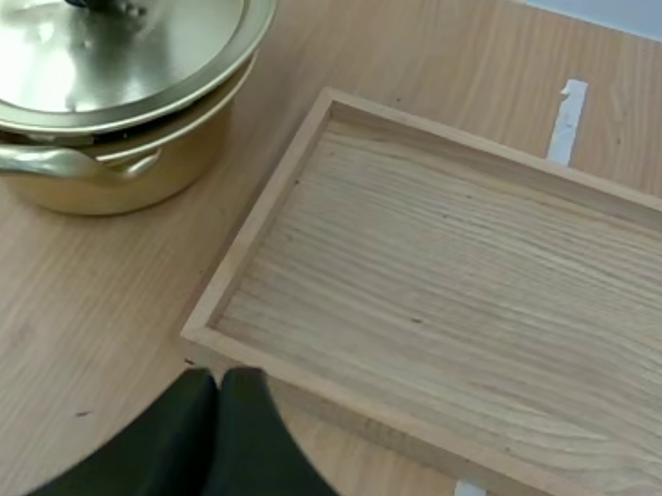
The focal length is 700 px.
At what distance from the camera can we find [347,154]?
0.366m

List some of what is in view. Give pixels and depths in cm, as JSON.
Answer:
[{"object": "pot", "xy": [89, 181], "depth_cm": 28.8}, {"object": "lid", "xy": [45, 40], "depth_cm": 30.3}]

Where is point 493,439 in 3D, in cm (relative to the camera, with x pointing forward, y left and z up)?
(29.3, -6.6, -7.8)

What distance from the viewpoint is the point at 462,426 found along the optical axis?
0.295m

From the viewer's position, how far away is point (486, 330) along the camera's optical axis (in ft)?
1.044

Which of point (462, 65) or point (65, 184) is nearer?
point (65, 184)

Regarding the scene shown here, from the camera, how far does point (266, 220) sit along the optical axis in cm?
32.5

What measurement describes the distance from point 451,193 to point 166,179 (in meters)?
0.142

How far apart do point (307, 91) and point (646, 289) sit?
0.207m

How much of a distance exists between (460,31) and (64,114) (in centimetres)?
25.9

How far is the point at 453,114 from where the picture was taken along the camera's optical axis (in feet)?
1.307

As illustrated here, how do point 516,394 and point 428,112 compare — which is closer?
point 516,394

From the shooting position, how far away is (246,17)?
0.319 m

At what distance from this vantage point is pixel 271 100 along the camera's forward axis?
0.396m

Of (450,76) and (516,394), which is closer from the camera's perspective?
(516,394)

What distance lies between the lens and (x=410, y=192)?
1.168 ft

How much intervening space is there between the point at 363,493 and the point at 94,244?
171 mm

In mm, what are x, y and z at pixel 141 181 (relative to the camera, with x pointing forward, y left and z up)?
(316, 87, 31)
